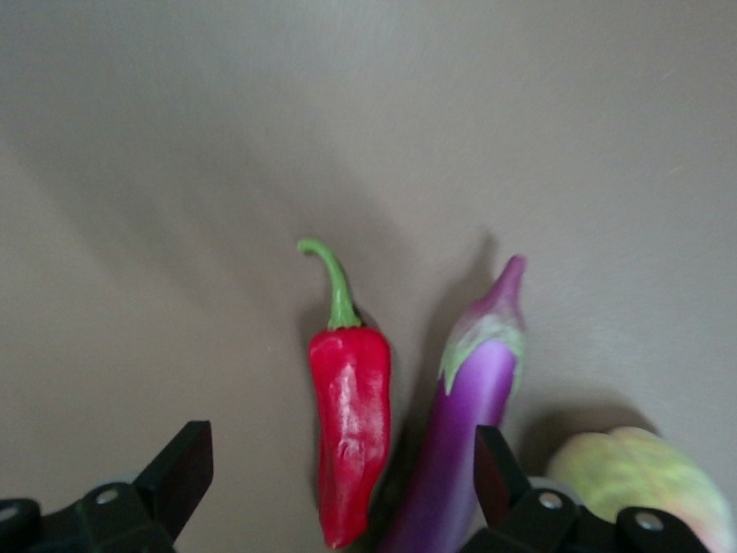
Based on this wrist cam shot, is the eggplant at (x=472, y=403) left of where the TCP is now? no
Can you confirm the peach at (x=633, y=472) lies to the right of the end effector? yes
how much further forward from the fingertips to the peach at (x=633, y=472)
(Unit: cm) 4.5 cm
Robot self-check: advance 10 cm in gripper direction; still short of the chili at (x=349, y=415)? no
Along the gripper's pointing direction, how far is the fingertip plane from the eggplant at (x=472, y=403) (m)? 0.043 m
